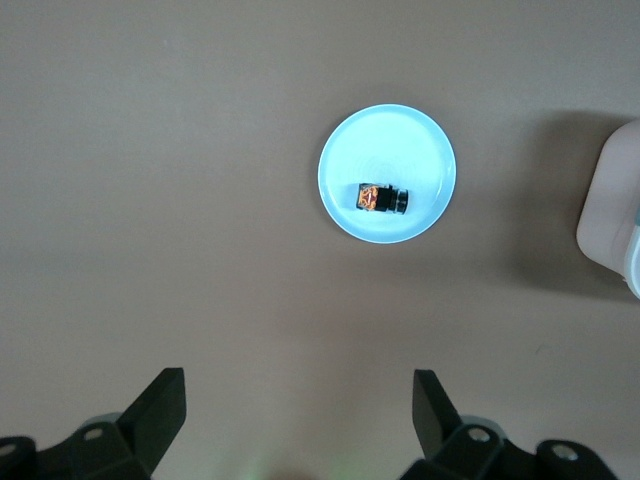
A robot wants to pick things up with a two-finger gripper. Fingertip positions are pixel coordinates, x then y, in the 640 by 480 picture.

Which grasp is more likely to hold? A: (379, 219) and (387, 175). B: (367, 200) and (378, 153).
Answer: A

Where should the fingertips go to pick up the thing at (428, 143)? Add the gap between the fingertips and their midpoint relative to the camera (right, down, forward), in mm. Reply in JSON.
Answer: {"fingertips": [[402, 181], [408, 242]], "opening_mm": 87, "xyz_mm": [115, -44, 543]}

